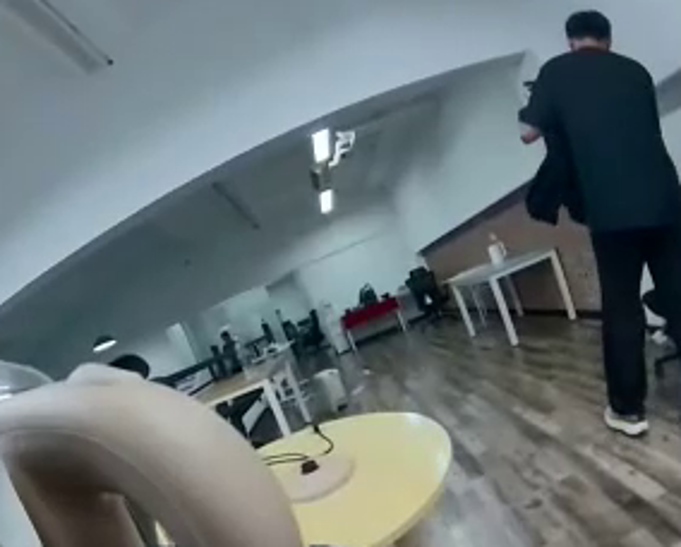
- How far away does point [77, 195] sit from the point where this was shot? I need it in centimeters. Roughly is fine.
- Roughly 229cm.
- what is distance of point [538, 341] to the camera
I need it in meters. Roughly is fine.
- Roughly 3.34m.
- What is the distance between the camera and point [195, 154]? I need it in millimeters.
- Roughly 2327mm.
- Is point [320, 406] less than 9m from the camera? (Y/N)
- Y.
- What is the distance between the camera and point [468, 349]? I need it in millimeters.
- Roughly 4030mm.
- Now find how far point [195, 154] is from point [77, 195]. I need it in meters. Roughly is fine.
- Roughly 0.96m.
